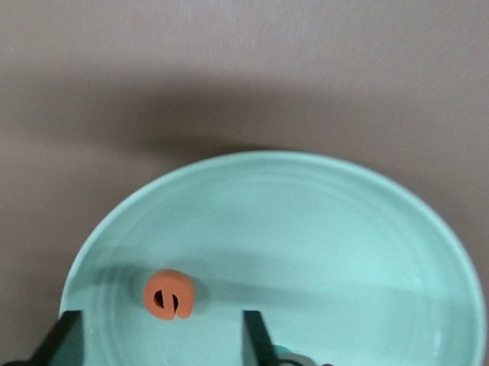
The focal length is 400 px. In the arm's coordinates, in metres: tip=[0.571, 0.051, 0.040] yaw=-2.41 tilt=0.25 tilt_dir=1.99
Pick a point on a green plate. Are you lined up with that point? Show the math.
Green plate: pixel (318, 193)
Spot straight below the gripper: (171, 279)
Error right in the image ≈ 0.068 m
Error up in the image ≈ 0.045 m
Image right, in the arm's axes = (cos(yaw), sin(yaw)) = (cos(-2.41), sin(-2.41)) = (-0.744, -0.668)
Image up, in the arm's axes = (-sin(yaw), cos(yaw)) = (0.668, -0.744)
Move = error right × image right + error up × image up = 0.068 × (-0.744, -0.668) + 0.045 × (0.668, -0.744) = (-0.021, -0.079) m
New position = tip + move = (0.571, 0.051) + (-0.021, -0.079) = (0.550, -0.028) m
Length of the move = √((-0.021)² + (-0.079)²) = 0.082 m
Lined up (within 0.02 m)? 0.082 ≥ 0.02, so no
